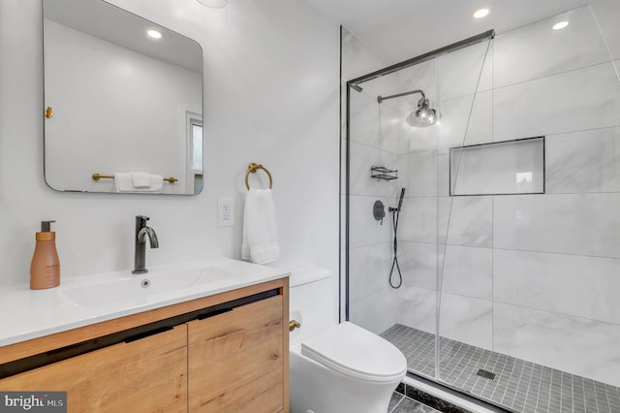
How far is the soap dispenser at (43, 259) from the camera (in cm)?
92.8
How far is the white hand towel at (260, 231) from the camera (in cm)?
153.3
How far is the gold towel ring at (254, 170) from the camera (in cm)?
161.0
